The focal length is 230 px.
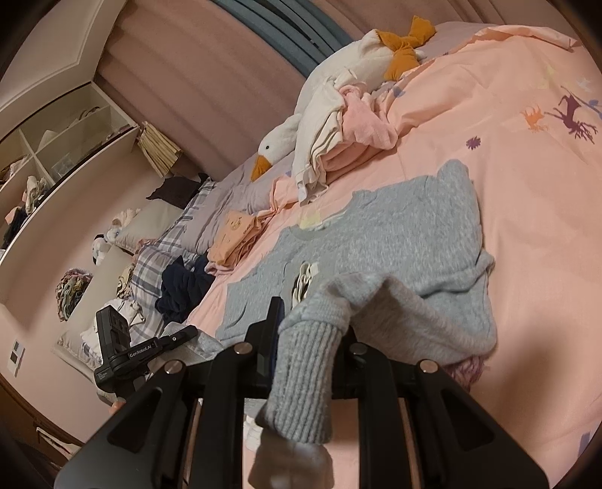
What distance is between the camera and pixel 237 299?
0.471m

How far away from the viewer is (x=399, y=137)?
41.8 centimetres

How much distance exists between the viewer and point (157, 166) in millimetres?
1490

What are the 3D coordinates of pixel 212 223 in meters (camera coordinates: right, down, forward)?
(-0.406, -0.102, 0.989)

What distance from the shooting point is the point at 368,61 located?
0.543 metres

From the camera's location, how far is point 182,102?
123.0cm

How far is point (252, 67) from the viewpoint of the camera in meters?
1.029

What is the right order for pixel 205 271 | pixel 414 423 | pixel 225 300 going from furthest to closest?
1. pixel 205 271
2. pixel 225 300
3. pixel 414 423

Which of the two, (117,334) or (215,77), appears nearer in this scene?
(117,334)

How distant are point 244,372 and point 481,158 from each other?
32.8 cm

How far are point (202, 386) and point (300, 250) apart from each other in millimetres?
351

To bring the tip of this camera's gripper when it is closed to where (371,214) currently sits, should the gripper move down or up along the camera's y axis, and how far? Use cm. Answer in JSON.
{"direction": "up", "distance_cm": 8.3}

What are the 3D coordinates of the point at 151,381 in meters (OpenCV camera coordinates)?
(-0.051, 0.046, 0.056)

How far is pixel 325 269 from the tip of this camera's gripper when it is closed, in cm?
17.9

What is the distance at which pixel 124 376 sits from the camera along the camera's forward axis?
0.188m

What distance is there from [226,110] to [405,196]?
1.416 m

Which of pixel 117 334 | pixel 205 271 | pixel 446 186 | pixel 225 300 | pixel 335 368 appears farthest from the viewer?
pixel 205 271

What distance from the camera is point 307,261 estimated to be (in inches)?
14.39

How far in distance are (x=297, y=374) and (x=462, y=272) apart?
157mm

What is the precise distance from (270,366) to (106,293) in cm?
125.0

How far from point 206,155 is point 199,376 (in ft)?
5.800

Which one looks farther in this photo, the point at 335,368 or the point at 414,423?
the point at 335,368

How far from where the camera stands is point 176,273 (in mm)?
672

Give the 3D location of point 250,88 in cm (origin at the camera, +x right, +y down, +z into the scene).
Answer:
(-31.2, -95.2, 113.8)

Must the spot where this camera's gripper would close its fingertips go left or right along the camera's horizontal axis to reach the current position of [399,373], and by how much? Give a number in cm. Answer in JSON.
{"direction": "right", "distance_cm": 3.4}

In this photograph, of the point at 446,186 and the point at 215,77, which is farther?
the point at 215,77

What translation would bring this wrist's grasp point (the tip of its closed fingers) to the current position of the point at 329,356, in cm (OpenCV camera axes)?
(0.8, 0.1, -5.7)
